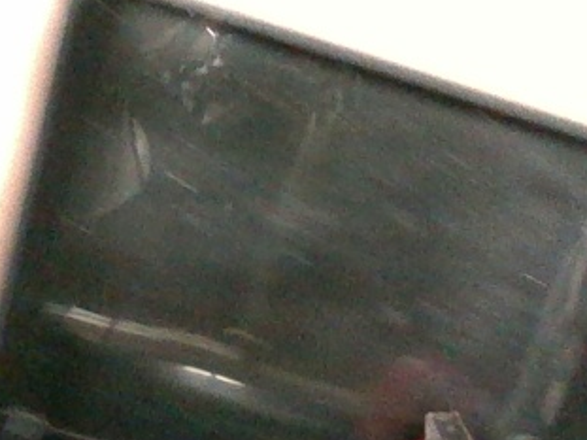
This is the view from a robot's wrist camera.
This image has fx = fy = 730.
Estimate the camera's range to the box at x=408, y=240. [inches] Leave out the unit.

13.1

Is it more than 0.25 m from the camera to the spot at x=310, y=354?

Yes

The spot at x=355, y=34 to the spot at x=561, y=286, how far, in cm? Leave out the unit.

14.9

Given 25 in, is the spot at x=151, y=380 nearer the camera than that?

Yes

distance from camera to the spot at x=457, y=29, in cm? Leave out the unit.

30.4

